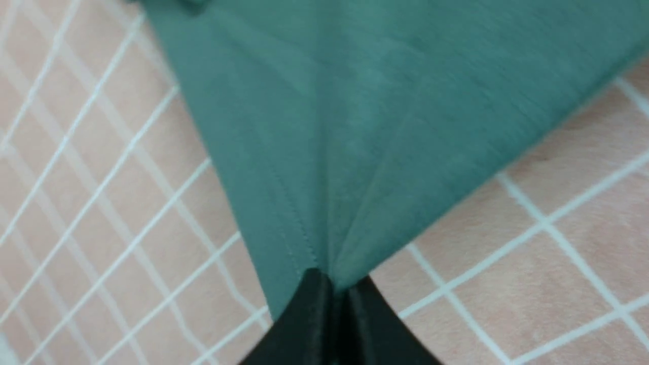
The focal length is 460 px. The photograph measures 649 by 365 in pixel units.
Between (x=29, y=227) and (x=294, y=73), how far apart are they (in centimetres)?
23.6

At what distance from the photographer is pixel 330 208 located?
0.666 feet

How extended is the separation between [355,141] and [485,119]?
0.171ft

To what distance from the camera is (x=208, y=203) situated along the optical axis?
9.57 inches

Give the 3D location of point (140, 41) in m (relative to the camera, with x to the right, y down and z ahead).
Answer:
(-0.097, -0.076, 0.240)

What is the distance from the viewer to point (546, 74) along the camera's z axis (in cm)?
15.8

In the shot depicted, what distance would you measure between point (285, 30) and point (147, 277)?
0.554 ft

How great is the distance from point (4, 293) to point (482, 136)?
364 mm

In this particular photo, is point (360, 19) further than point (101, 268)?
No

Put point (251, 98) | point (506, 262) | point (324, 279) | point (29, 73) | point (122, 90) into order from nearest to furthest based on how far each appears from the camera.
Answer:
point (324, 279), point (506, 262), point (251, 98), point (122, 90), point (29, 73)

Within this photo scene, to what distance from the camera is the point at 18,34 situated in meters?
0.281

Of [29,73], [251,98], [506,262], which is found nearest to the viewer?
[506,262]

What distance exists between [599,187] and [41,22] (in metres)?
0.301

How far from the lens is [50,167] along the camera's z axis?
29.4 cm

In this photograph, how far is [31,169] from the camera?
0.994 ft

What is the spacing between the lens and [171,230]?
259 millimetres

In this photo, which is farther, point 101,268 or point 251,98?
point 101,268

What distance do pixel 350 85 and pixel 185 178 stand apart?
0.110 meters

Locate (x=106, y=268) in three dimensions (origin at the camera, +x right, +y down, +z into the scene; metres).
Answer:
(-0.139, 0.051, 0.290)

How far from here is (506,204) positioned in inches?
6.97

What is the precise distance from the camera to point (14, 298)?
34.2 centimetres

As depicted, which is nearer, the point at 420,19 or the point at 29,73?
the point at 420,19

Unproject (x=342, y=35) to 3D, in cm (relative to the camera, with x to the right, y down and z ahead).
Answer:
(0.7, -6.3, 18.7)
